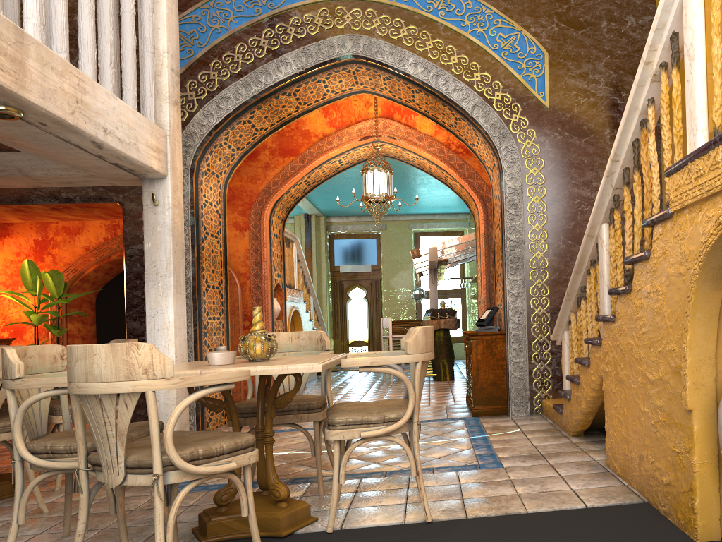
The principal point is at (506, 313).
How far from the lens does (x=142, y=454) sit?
2.69 metres

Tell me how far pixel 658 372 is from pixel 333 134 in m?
8.35

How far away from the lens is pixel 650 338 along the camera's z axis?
3.68 meters

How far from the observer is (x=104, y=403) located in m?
2.61

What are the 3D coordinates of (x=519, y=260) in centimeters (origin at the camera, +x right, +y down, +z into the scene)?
(15, -66, 730)

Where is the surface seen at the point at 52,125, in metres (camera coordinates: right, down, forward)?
(-2.70, -1.11, 3.56)

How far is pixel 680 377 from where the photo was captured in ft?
10.7

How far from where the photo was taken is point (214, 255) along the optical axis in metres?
7.54

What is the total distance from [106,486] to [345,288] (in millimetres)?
15292

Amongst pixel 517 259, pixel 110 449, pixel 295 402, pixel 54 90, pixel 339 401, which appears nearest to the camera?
pixel 110 449

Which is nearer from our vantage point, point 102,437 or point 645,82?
point 102,437

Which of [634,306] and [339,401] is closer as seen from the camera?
[634,306]

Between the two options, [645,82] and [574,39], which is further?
[574,39]

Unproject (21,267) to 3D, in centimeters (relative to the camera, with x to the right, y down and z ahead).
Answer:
(-729, -71, 903)

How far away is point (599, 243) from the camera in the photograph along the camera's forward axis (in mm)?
4900

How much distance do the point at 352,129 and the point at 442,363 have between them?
15.5 ft

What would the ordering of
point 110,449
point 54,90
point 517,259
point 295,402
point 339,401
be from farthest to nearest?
point 339,401, point 517,259, point 295,402, point 54,90, point 110,449

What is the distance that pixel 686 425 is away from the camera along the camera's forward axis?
3.20 metres

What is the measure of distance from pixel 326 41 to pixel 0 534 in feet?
18.7

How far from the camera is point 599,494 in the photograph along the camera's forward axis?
3986mm

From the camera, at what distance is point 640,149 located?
4154mm

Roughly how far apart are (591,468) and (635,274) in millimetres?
1647

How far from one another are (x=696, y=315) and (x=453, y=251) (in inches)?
404
